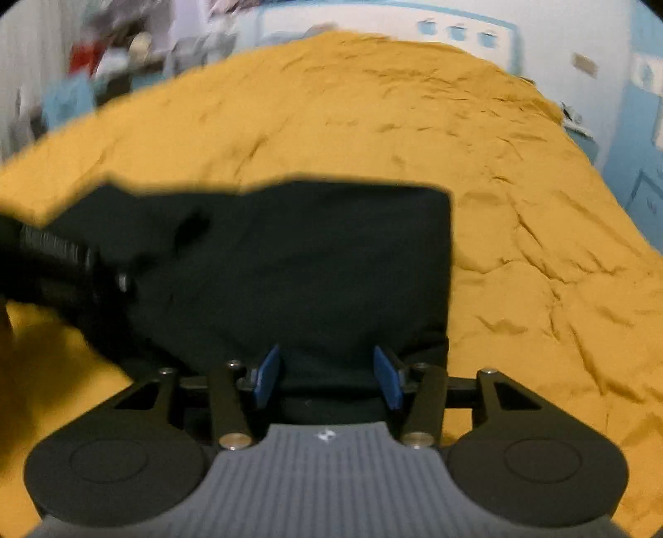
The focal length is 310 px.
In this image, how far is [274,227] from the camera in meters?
0.188

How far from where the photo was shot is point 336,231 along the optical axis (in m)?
0.179

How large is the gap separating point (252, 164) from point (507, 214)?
324 millimetres

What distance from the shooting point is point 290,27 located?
1425 millimetres

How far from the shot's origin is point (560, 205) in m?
0.318

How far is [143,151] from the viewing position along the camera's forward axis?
1.536ft

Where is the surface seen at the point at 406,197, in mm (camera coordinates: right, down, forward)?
(51, -51, 194)

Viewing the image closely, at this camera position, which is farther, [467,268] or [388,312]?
[467,268]

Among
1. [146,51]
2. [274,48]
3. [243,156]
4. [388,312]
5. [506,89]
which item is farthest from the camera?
[146,51]

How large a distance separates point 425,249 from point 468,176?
246 mm

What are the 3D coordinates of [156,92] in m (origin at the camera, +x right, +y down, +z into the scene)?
(-0.572, -0.608, 0.773)

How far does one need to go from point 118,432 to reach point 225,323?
4.06 inches

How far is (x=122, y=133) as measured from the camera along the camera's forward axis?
0.556 metres

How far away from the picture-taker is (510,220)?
0.935 ft

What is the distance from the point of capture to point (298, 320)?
0.484ft

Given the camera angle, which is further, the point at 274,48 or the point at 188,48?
the point at 188,48

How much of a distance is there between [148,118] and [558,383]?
0.920 m

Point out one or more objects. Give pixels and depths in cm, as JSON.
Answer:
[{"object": "black pants", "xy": [298, 265], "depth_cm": 16.9}, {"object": "yellow bed", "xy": [517, 215], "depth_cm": 29.5}]
